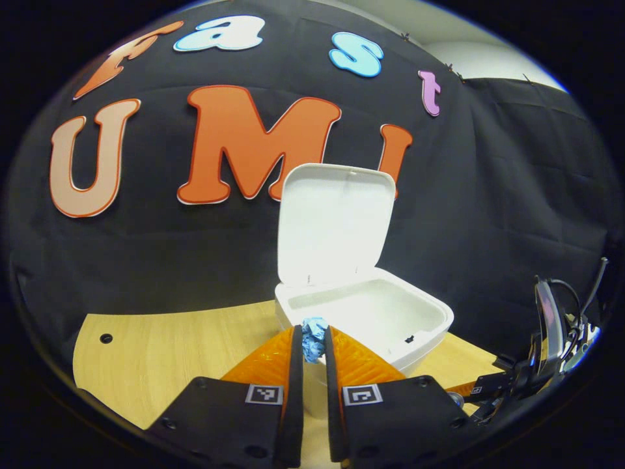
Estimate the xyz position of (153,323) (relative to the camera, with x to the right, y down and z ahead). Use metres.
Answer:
(-0.483, 0.305, 0.443)

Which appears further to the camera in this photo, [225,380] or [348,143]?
[348,143]

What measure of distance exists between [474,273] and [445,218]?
1.025 feet

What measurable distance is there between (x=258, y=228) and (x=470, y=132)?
1038 mm

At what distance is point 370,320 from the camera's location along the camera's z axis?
1.301 ft

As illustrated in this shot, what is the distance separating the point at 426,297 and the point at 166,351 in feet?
2.021

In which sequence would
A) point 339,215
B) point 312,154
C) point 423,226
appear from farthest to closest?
point 423,226 → point 312,154 → point 339,215

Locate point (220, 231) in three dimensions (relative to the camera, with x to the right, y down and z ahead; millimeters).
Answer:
(-240, -9, 506)

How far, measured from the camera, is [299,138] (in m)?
0.500

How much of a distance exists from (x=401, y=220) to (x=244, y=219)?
0.628 metres

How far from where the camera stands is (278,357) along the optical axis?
0.301ft

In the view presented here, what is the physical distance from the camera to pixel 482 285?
639mm

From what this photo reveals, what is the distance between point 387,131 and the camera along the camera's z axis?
24.89 inches

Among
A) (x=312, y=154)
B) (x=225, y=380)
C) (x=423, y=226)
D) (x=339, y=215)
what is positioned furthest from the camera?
(x=423, y=226)

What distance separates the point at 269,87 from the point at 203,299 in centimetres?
69.1

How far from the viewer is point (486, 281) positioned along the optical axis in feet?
2.053

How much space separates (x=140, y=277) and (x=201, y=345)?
0.262 metres

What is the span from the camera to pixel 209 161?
1.361 feet

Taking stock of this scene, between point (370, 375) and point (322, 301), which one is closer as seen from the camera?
point (370, 375)

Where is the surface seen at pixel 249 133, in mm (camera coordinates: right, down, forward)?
(-152, -275, 432)

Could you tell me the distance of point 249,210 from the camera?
52.5 centimetres

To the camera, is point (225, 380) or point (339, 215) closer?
point (225, 380)

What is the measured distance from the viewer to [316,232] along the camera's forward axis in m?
0.314
